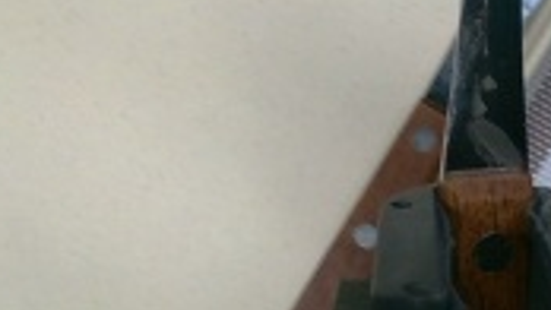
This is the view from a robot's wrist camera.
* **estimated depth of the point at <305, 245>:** 18.5 centimetres.
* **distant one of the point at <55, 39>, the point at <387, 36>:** The point at <55, 39>.
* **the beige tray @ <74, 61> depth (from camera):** 21.4 centimetres.
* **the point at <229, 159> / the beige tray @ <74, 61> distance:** 5.5 centimetres.
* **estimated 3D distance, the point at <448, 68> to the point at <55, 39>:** 11.4 centimetres.
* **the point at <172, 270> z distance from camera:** 19.9 centimetres.
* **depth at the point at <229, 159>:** 19.5 centimetres.
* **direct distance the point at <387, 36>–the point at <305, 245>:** 6.0 centimetres.
